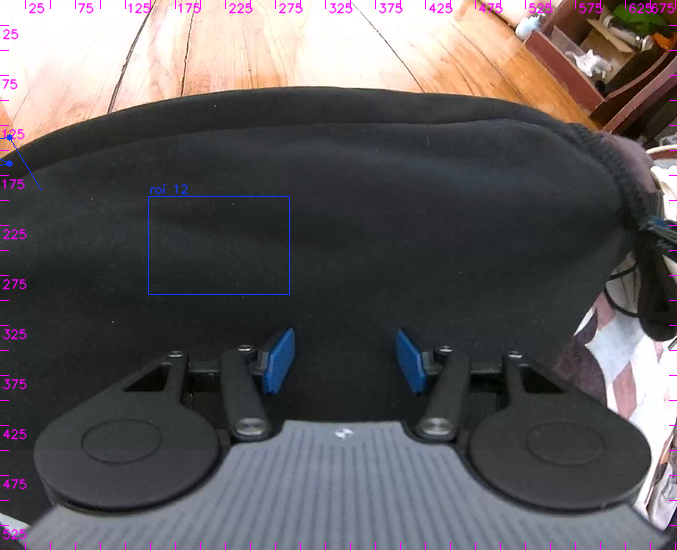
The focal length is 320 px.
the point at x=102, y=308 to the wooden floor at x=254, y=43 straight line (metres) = 0.358
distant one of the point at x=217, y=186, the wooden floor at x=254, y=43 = wooden floor at x=254, y=43
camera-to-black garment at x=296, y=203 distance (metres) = 0.180
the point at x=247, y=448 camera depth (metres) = 0.058
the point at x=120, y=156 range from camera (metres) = 0.167
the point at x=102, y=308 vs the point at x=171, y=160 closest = point at x=102, y=308
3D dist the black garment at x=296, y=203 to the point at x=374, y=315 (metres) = 0.078
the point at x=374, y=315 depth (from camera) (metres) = 0.179
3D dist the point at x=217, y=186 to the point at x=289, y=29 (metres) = 0.342
